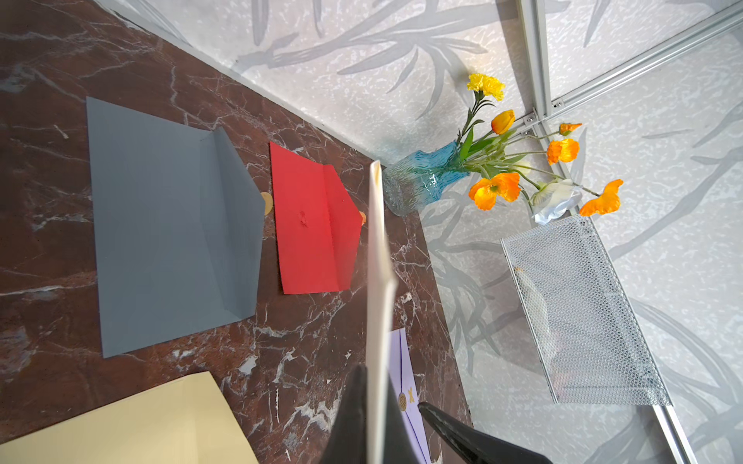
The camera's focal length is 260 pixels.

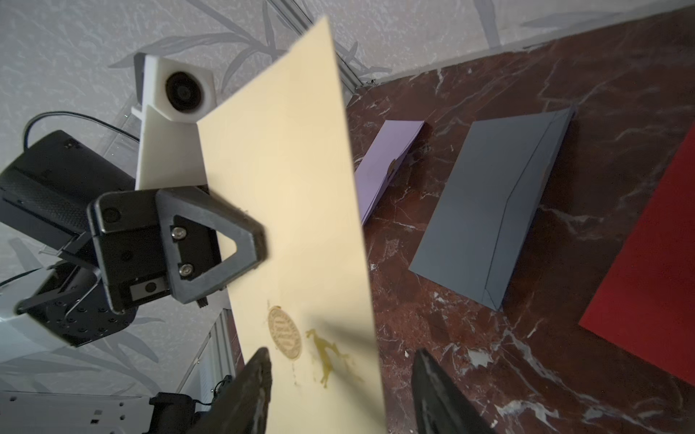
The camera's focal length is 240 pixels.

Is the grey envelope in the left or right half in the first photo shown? left
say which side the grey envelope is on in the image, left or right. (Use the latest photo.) right
